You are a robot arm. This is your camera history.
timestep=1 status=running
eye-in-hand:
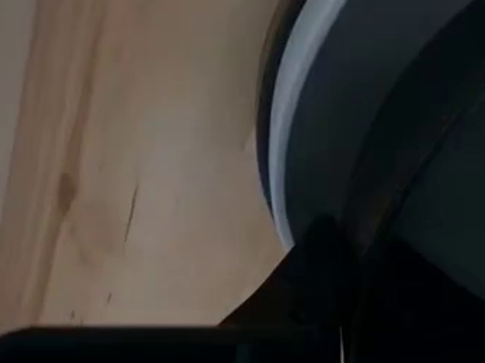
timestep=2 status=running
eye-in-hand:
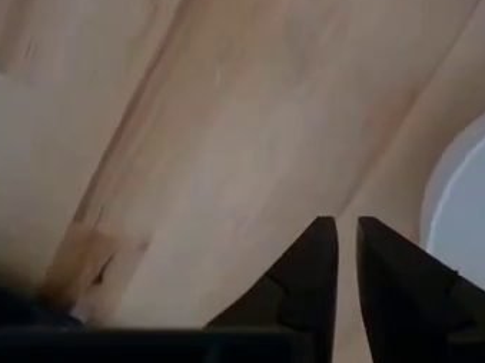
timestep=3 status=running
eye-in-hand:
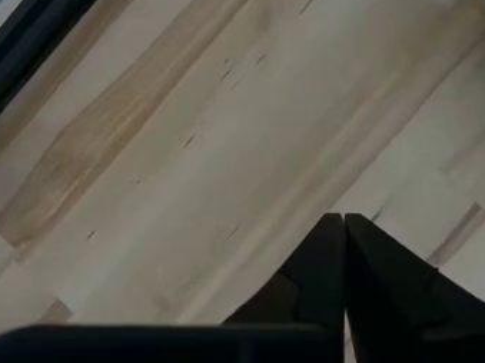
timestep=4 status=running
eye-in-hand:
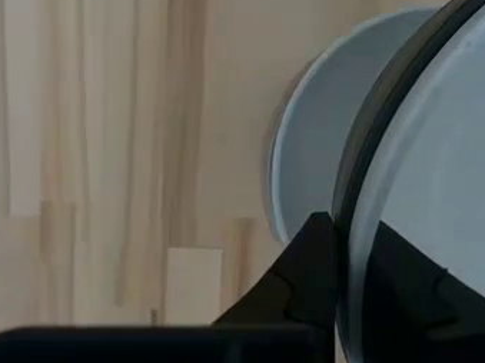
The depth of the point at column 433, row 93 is 7.6 centimetres.
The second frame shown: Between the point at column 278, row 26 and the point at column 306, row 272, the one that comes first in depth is the point at column 306, row 272.
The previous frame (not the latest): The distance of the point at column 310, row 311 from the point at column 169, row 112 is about 22.1 centimetres.
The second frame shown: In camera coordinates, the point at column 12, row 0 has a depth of 25.1 centimetres.
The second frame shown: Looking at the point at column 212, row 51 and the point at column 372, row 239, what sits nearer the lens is the point at column 372, row 239.
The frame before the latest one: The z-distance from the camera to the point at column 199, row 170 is 27.0 centimetres.
